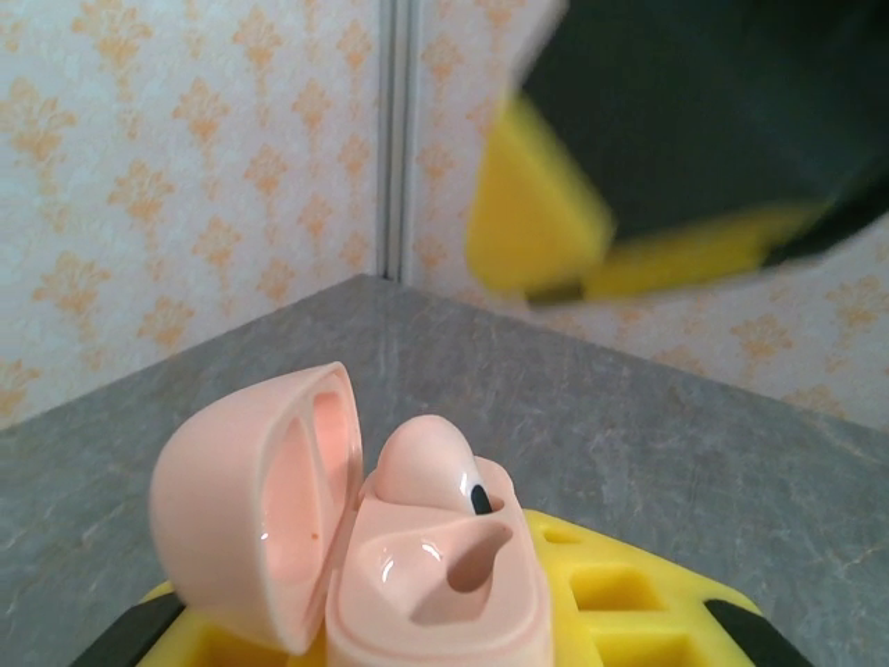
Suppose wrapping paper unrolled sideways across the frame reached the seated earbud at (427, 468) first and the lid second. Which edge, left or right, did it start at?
right
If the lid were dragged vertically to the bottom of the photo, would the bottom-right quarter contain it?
no
